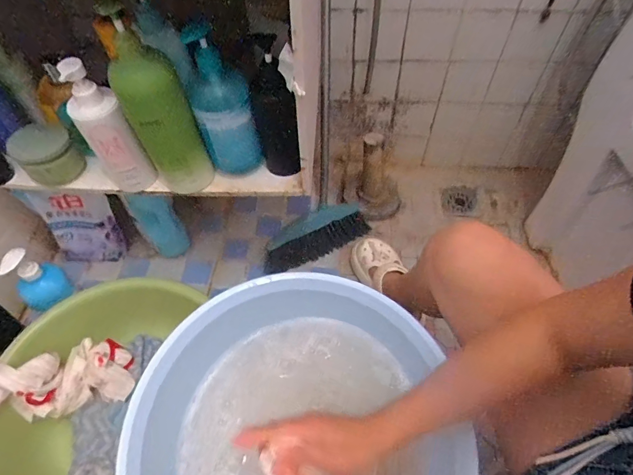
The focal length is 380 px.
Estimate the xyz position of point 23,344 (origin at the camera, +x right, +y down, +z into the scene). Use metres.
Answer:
(-0.552, 0.201, 0.716)

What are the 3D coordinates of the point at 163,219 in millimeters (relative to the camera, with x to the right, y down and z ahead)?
(-355, -41, 885)

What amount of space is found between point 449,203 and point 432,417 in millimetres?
810

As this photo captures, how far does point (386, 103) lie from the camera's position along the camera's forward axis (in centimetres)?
98.6

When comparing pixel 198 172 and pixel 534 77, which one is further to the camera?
pixel 534 77

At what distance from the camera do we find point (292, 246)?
92.5cm

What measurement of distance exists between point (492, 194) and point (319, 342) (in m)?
0.764

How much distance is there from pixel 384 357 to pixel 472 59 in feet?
2.450

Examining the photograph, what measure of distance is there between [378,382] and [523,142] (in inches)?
36.60

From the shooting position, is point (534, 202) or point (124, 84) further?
point (534, 202)

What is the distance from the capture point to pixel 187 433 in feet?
1.689

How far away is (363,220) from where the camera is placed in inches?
39.79

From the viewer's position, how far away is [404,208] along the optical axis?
105.6 centimetres

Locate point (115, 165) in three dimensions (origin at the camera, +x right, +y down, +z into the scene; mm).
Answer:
(-300, -107, 569)

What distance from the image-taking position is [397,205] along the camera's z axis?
105.3 centimetres

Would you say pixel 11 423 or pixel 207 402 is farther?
pixel 11 423

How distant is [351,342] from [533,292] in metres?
0.263

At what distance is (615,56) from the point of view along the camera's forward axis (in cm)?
75.6

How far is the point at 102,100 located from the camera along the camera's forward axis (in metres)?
0.494

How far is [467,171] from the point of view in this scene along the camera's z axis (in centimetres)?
117.9

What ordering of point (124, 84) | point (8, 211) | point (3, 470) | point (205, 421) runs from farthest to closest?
point (8, 211), point (3, 470), point (205, 421), point (124, 84)

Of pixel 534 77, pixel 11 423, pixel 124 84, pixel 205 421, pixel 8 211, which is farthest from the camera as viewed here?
pixel 534 77

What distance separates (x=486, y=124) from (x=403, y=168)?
261 millimetres
